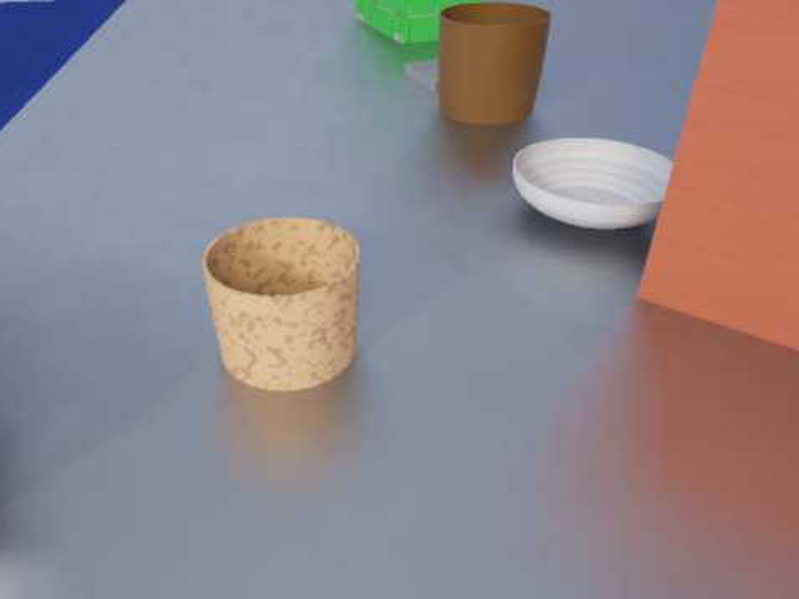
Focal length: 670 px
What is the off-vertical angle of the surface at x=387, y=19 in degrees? 0 deg
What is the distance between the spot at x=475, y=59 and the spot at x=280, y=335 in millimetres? 348 millimetres
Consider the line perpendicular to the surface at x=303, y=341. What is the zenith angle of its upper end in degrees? 87 deg
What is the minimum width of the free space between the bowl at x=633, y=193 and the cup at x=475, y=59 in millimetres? 103 millimetres
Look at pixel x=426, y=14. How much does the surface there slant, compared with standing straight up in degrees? 0 deg
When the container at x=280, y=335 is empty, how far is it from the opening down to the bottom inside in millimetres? 43 millimetres
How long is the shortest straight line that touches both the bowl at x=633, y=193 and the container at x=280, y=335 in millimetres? 142 millimetres
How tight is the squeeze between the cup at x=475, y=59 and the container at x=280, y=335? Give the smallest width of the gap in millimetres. 283 millimetres
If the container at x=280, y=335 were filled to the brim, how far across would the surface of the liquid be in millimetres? 64 millimetres
